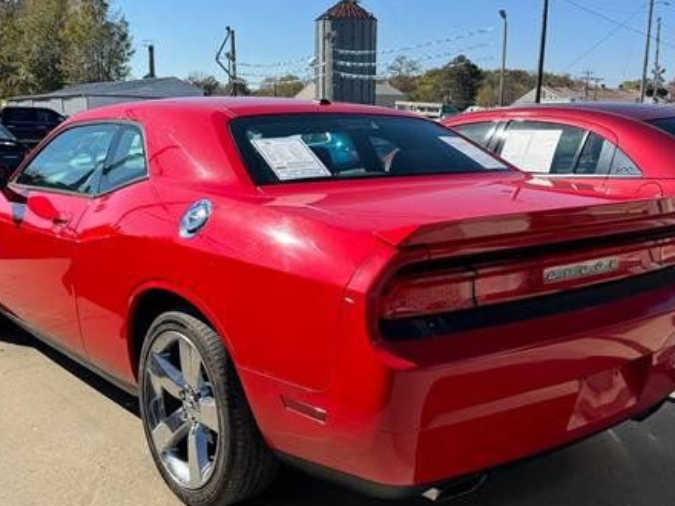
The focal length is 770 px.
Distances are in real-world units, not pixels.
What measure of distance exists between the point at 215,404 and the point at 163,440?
52cm

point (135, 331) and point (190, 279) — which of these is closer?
point (190, 279)

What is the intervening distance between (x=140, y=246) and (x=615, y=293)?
1.80 metres

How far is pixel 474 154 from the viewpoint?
12.4ft

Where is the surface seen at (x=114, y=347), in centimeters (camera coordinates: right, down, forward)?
(-99, 42, 339)

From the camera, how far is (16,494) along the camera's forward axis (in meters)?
3.12

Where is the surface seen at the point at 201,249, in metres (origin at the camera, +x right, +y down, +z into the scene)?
(-0.48, -0.01, 2.71)

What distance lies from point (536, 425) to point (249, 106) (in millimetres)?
1889

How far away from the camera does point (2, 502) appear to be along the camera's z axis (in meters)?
3.06

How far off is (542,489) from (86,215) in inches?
91.9

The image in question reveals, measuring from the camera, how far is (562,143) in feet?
16.4

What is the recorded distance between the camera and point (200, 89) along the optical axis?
56.4 m

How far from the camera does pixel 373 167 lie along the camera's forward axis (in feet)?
10.9

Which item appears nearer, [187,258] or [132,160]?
[187,258]

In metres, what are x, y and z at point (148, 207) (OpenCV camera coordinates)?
(-0.77, -0.18, 3.11)

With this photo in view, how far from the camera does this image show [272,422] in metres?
2.48

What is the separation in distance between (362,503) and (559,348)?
3.96 ft

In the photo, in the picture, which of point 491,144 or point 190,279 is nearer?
point 190,279

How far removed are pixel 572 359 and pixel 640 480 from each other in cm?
124

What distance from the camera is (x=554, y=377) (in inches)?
92.0

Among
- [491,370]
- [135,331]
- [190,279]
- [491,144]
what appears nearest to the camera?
[491,370]

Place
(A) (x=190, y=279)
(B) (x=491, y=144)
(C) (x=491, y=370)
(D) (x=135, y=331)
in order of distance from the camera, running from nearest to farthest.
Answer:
(C) (x=491, y=370) < (A) (x=190, y=279) < (D) (x=135, y=331) < (B) (x=491, y=144)

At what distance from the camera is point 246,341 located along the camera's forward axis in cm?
252
